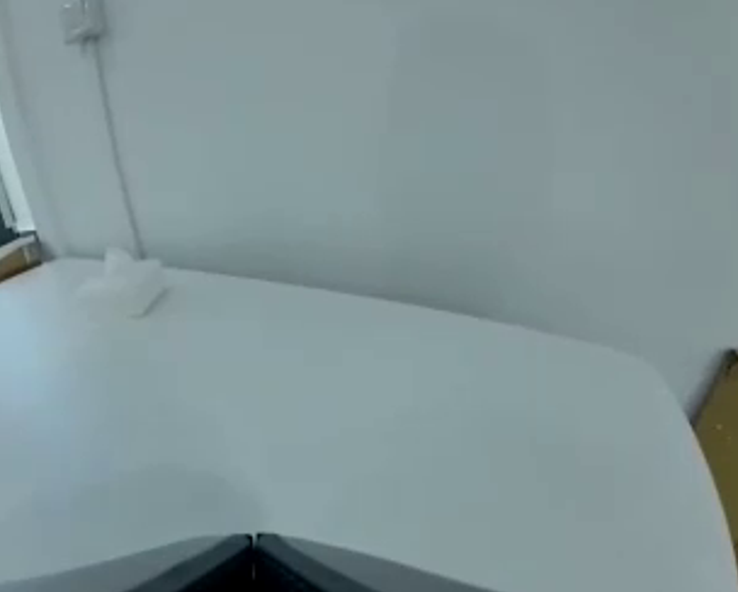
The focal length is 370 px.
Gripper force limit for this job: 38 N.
<question>Which lies at a shorter distance from the camera: the spot at [231, 35] or the spot at [350, 476]? Answer in a sentence.</question>
<answer>Of the spot at [350, 476] and the spot at [231, 35], the one nearer the lens is the spot at [350, 476].</answer>
<question>Measure how much further back the spot at [8, 297] is relative to the spot at [132, 287]. Answer in a sentence.</question>
<answer>The spot at [8, 297] sits deeper in the scene than the spot at [132, 287], by 3 inches.</answer>
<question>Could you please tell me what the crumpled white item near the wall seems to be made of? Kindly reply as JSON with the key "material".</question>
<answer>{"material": "thin paper tissue or soft plastic"}</answer>
<question>Is it the spot at [61, 452] or the spot at [246, 86] that's farther from the camera? Answer in a sentence.</question>
<answer>In this photo, of the spot at [61, 452] and the spot at [246, 86], the more distant one is the spot at [246, 86].</answer>
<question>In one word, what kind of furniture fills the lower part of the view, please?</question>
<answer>Table</answer>
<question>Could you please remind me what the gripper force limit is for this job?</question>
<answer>The gripper force limit for this job is 38 N.</answer>
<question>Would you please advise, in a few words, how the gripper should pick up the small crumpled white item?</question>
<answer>Pinch it gently from above.</answer>
